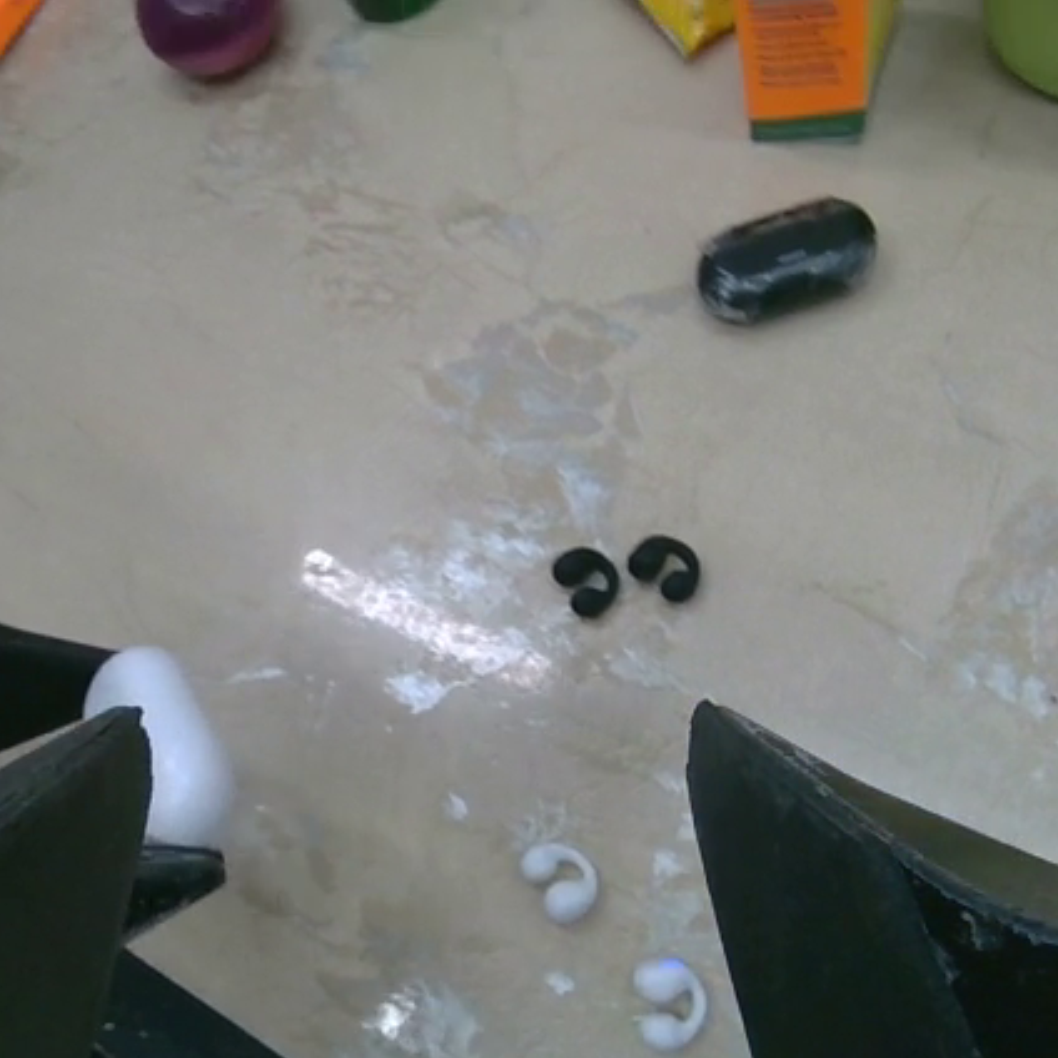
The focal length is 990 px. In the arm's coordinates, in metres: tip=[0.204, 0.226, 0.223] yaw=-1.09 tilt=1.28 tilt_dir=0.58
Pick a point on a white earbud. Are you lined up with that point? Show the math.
White earbud: pixel (567, 899)
Spot straight below the gripper: (607, 882)
Gap right in the image ≈ -0.011 m
Gap up in the image ≈ -0.007 m
Image right, in the arm's axes = (cos(yaw), sin(yaw)) = (cos(-1.09), sin(-1.09)) = (0.462, -0.887)
Image up, in the arm's axes = (-sin(yaw), cos(yaw)) = (0.887, 0.462)
Move = gap right × image right + gap up × image up = -0.011 × (0.462, -0.887) + (-0.007) × (0.887, 0.462) = (-0.011, 0.007) m
New position = tip + move = (0.204, 0.226) + (-0.011, 0.007) = (0.193, 0.233) m
Length of the move = √((-0.011)² + 0.007²) = 0.013 m
Lined up (within 0.02 m)? 0.013 < 0.02, so yes
